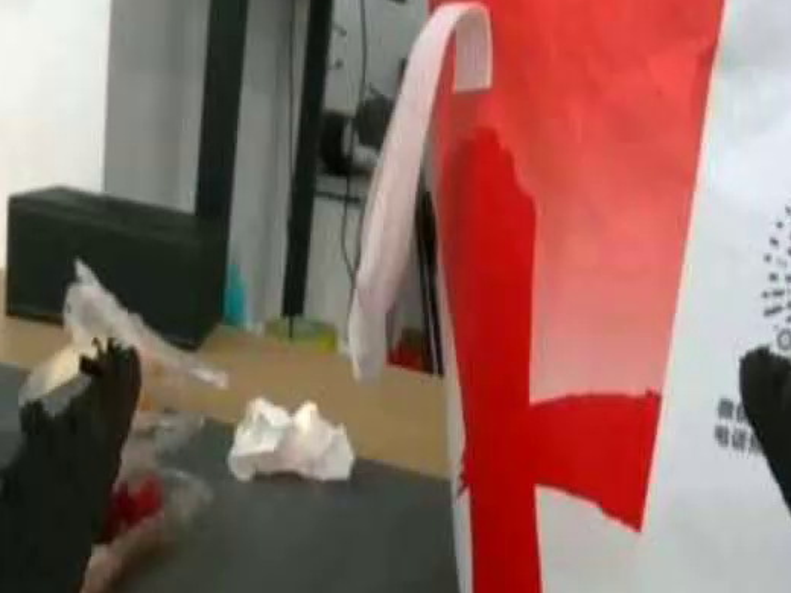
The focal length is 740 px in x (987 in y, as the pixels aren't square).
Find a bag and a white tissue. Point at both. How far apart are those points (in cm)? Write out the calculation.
Bag: at (781, 98), depth ≈ 21.0 cm
White tissue: at (279, 440), depth ≈ 54.9 cm
Difference in the image plane ≈ 21.4 cm
Depth difference = 54.9 - 21.0 = 33.9 cm
Straight-line distance = √(difference in the image plane² + depth difference²) = √(21.4² + 33.9²) = 40.1 cm
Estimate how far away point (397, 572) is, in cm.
47.8
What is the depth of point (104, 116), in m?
0.88
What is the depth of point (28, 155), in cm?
90.6
